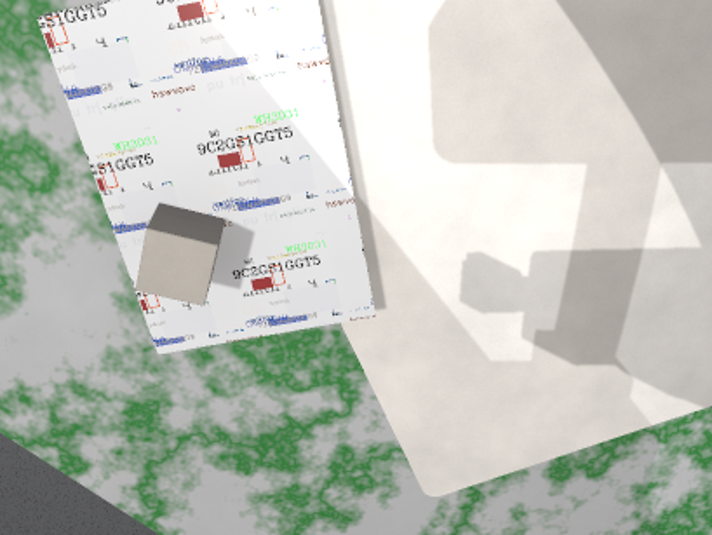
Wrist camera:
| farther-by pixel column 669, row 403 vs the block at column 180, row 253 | 4.4 inches |
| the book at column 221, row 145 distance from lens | 13.0 inches |
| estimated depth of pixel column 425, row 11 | 12.7 inches |
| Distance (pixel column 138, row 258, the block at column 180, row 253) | 1.8 inches |
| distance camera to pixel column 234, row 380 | 15.9 inches |
